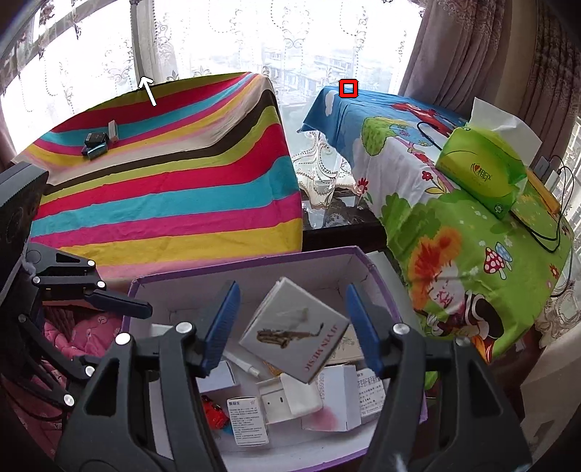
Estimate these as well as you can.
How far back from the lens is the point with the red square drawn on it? The depth is 53.8cm.
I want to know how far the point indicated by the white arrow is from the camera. It's 49.7cm away.
